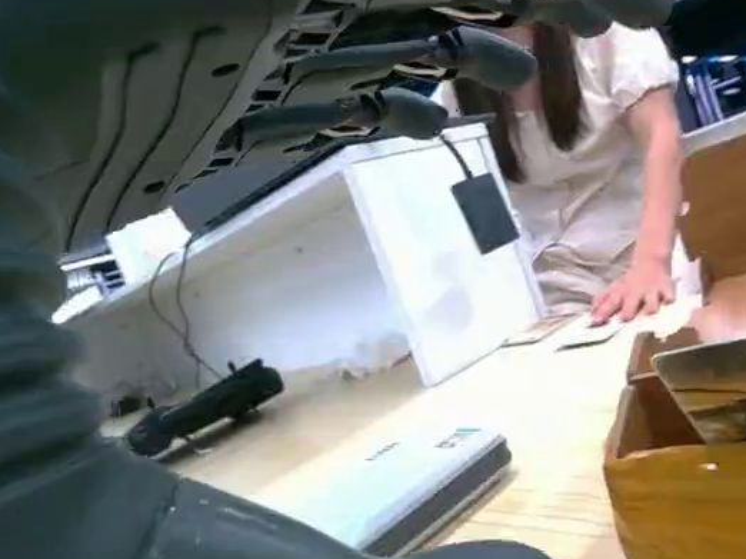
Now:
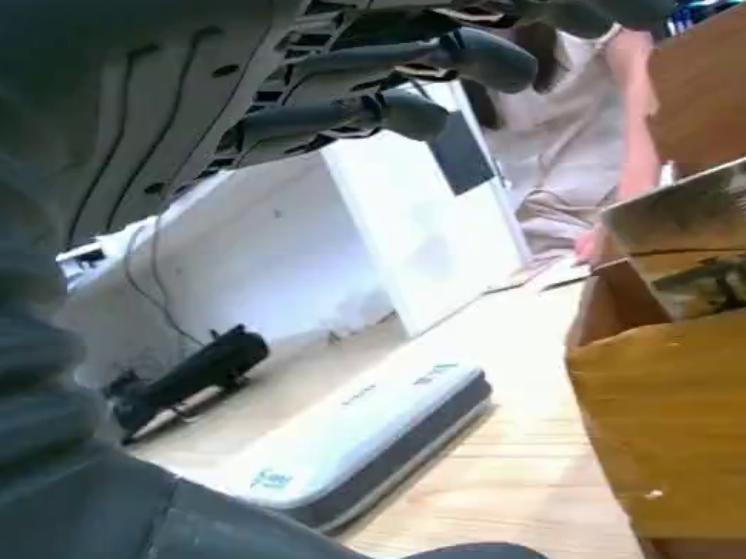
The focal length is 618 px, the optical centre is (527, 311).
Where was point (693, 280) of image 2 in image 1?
[727, 414]
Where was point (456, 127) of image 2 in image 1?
[485, 190]
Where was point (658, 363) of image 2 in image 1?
[689, 481]
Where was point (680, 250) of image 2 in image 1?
[717, 391]
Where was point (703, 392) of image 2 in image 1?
[729, 511]
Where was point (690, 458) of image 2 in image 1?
out of view
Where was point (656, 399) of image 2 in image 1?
[685, 512]
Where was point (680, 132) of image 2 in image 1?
[708, 233]
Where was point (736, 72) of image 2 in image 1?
out of view
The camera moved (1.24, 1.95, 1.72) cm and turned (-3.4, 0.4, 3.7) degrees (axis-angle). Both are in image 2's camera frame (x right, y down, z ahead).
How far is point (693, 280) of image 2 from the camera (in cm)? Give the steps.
In image 1: (727, 414)
Lens distortion: small
With the camera's turn undone = (727, 414) rotated by (3.4, -0.4, -3.7) degrees = (726, 364)
Parallax in y = 364 - 280 = 84 px
Pixels from centre = 364 - 311 = 53 px
Depth = (focal length × move down - pixels from centre × move ahead) / parallax = (618 × 1.95 - 53 × 1.72) / 84 = (1205.1 - 91.16) / 84 = 1113.94 / 84 = 13.3 cm
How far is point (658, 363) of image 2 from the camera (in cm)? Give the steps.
In image 1: (689, 481)
Lens distortion: small
With the camera's turn undone = (689, 481) rotated by (3.4, -0.4, -3.7) degrees = (691, 431)
Parallax in y = 431 - 363 = 68 px
Pixels from centre = 431 - 311 = 120 px
Depth = (focal length × move down - pixels from centre × move ahead) / parallax = (618 × 1.95 - 120 × 1.72) / 68 = (1205.1 - 206.4) / 68 = 998.7 / 68 = 14.7 cm
